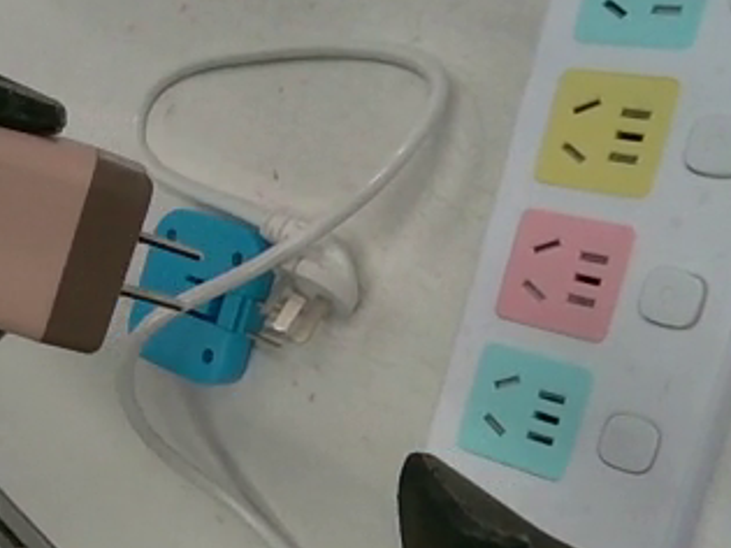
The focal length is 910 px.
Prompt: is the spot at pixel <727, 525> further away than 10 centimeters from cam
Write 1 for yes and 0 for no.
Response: 1

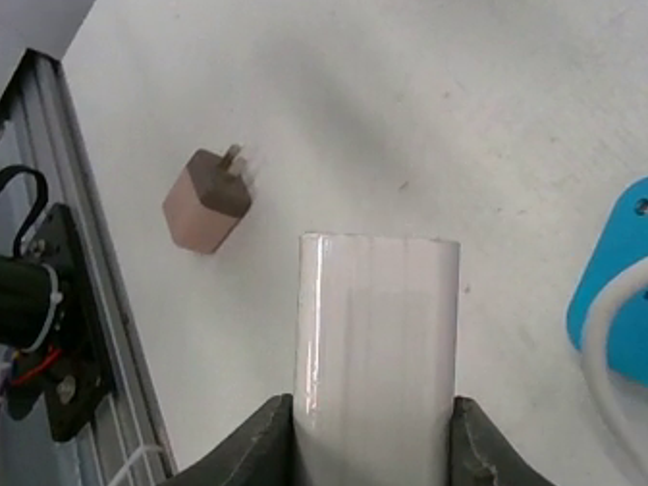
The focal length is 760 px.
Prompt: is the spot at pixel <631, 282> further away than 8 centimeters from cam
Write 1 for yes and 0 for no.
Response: 1

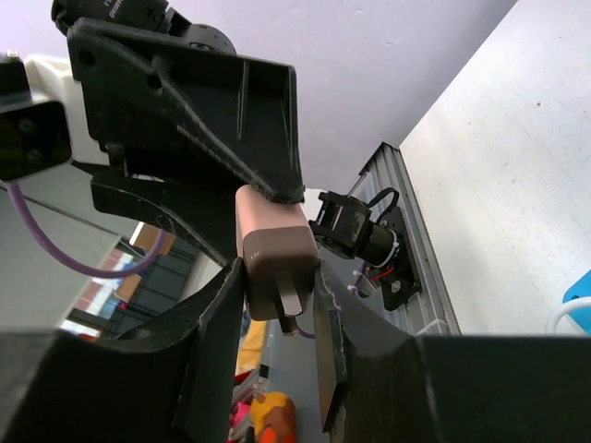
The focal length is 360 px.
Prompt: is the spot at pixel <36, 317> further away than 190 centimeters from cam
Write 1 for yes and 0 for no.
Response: 1

